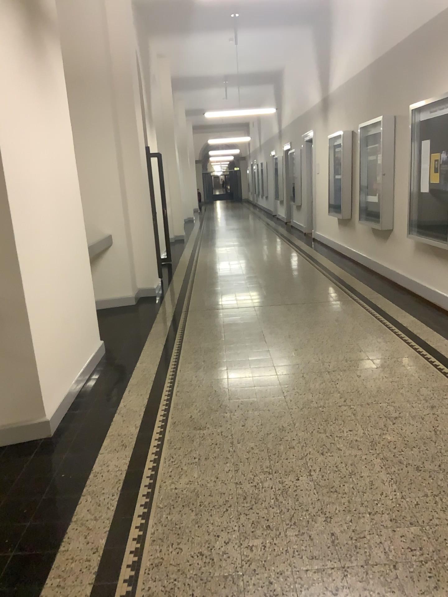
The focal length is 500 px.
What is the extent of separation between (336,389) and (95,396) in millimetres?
1783

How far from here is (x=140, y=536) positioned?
223 cm

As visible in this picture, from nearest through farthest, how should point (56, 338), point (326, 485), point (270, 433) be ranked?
point (326, 485) → point (270, 433) → point (56, 338)

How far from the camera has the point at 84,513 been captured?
7.88 ft

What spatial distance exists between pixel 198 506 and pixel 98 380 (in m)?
1.92

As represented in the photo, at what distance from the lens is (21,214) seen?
9.81 ft

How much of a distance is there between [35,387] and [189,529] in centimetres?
146

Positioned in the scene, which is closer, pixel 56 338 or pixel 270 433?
pixel 270 433

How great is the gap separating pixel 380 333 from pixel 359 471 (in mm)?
2334

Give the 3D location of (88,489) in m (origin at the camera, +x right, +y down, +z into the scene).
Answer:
(-0.70, 1.03, 2.59)

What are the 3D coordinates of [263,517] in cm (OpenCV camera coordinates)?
(19, 104, 230)

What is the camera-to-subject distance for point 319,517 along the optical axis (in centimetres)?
228

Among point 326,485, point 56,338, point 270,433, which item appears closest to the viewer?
point 326,485

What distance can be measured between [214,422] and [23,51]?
2.74 m

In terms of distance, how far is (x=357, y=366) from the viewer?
13.1 ft

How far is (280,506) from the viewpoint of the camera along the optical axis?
2.37 m

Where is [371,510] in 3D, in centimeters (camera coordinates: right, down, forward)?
(69, 101, 231)

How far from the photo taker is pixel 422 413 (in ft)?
10.4

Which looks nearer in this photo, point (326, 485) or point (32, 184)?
point (326, 485)

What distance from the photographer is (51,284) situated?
346 cm

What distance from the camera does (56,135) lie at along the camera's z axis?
375 cm

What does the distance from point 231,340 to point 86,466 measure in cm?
226
